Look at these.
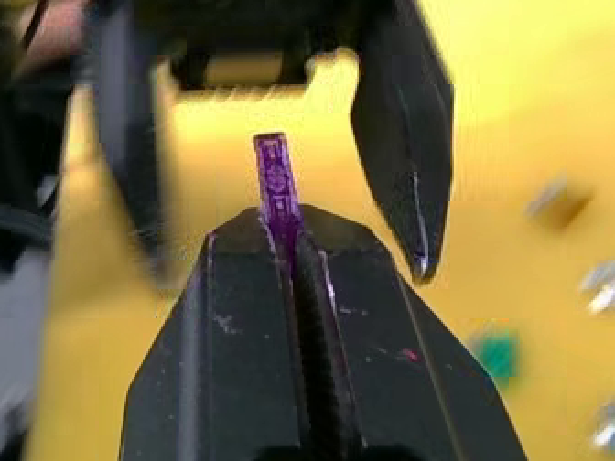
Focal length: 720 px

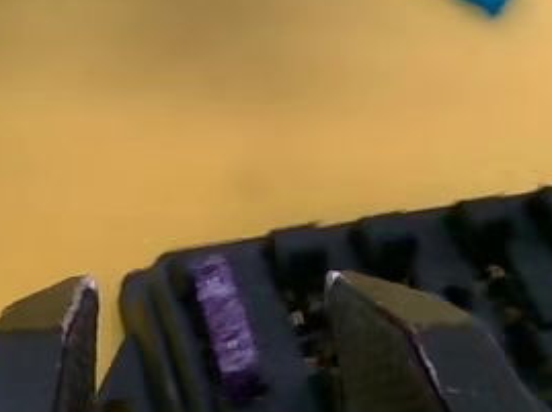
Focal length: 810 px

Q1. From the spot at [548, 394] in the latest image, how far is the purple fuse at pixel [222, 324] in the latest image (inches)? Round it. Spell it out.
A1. two inches

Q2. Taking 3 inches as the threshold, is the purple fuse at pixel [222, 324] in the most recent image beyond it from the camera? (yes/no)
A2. yes

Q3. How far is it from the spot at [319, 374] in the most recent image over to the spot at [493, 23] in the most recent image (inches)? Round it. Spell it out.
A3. five inches

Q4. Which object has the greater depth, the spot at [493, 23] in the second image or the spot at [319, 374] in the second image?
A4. the spot at [493, 23] in the second image

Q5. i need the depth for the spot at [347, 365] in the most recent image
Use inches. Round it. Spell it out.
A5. four inches

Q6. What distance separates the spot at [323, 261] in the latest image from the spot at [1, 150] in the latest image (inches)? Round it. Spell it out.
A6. three inches

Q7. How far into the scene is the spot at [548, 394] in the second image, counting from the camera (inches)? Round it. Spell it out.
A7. five inches

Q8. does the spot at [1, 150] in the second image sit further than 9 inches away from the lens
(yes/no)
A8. no

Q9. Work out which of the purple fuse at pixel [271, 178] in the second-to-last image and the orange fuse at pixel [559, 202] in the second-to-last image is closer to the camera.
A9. the purple fuse

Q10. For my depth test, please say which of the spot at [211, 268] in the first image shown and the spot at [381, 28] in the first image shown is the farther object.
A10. the spot at [381, 28] in the first image shown

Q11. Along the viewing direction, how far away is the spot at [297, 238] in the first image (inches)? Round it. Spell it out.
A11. three inches

